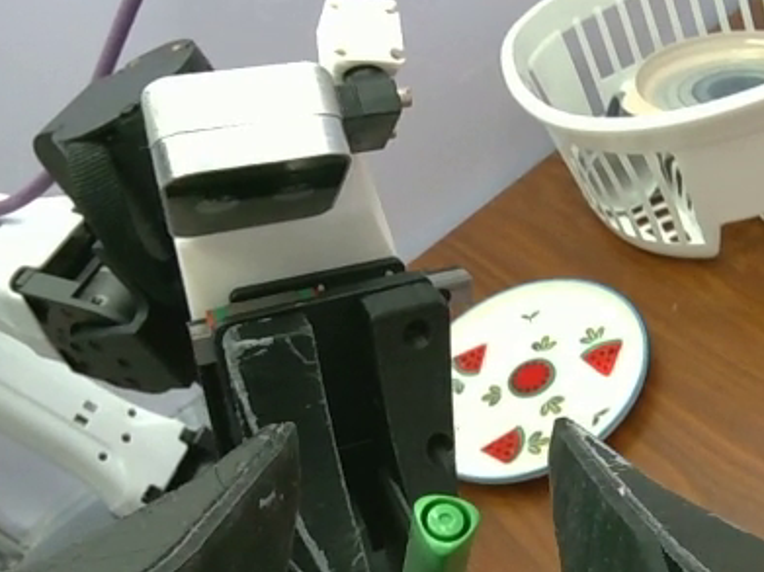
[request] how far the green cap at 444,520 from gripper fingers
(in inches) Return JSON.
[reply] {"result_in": 0.7}
